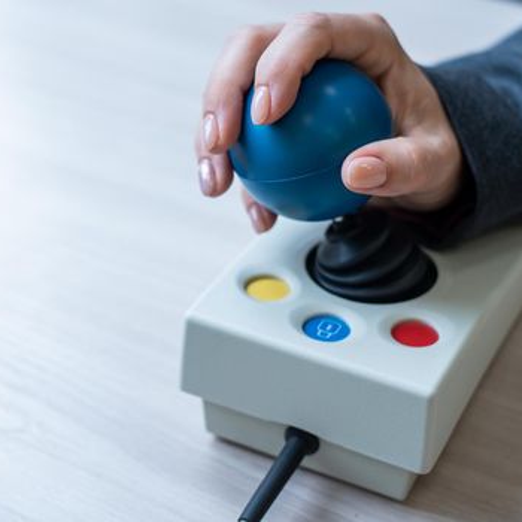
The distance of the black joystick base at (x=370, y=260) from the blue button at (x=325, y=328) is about 1.7 inches.
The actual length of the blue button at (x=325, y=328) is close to 0.8 inches.
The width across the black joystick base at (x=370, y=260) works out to 2.2 inches.
